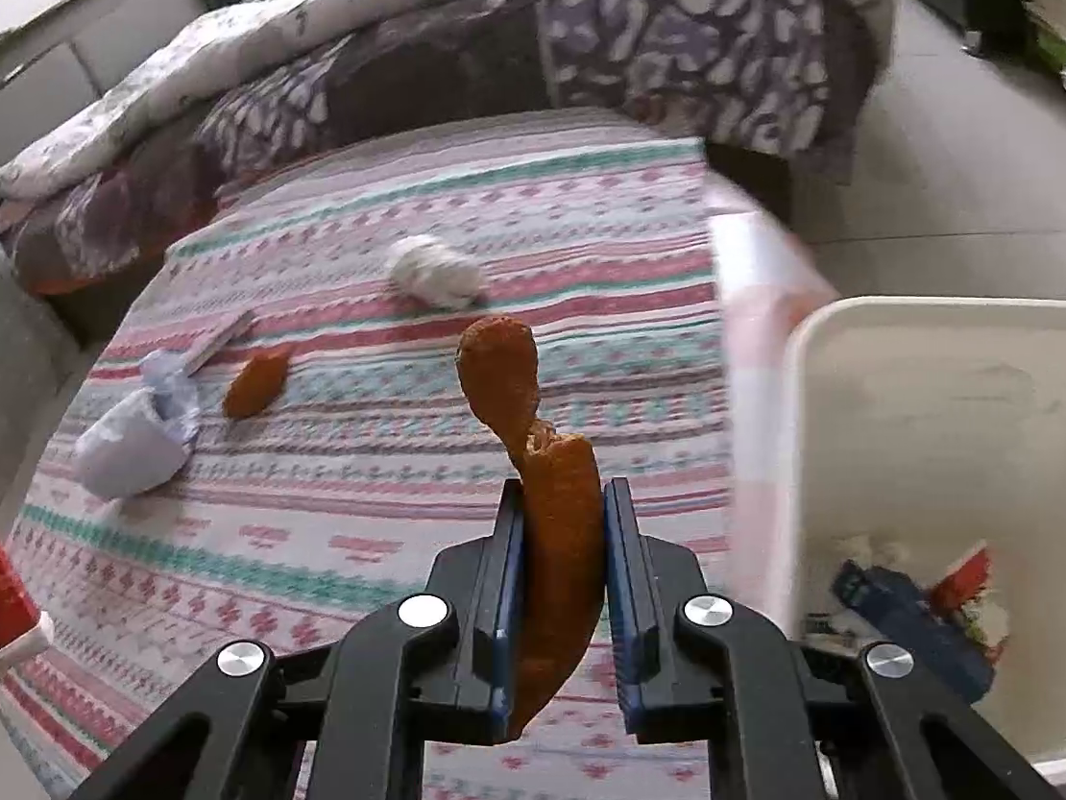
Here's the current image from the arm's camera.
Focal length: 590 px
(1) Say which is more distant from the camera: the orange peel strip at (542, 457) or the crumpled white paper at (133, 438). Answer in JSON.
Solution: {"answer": "crumpled white paper"}
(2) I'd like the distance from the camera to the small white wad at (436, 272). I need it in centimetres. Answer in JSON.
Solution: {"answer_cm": 33.8}
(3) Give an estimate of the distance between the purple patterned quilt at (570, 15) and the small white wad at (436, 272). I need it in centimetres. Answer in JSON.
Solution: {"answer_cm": 33.4}
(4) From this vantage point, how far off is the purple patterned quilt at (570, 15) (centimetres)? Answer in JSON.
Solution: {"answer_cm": 50.5}
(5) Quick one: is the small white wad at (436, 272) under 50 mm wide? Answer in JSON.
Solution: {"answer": true}
